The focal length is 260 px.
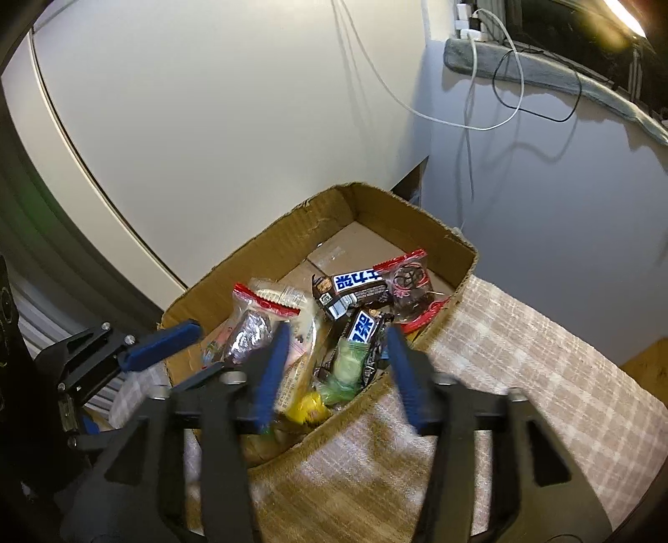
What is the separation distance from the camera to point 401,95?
1.360 ft

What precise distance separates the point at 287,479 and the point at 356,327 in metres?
0.15

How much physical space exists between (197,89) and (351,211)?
22.3 cm

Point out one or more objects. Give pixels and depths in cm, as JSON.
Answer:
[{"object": "checked tablecloth", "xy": [543, 376], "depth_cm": 16.0}, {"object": "green candy", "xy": [349, 366], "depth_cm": 18.6}, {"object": "cardboard box", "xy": [455, 247], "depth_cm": 20.0}]

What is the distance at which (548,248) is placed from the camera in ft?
1.64

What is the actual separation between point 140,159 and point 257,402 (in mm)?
239

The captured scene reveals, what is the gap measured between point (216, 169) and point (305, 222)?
117 millimetres

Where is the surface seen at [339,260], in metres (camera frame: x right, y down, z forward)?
(0.003, -0.003, 0.277)

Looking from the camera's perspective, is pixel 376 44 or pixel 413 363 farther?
pixel 376 44

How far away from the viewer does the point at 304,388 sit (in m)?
0.18

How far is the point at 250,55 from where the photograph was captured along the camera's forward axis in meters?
0.20

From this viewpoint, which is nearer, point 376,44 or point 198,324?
point 198,324

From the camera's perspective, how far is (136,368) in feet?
0.36

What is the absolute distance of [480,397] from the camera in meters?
0.06

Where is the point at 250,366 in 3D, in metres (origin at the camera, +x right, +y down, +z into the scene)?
(-0.031, 0.037, 0.083)

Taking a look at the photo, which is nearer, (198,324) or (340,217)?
(198,324)

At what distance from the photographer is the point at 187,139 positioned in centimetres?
20.4

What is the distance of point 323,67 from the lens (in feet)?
0.89
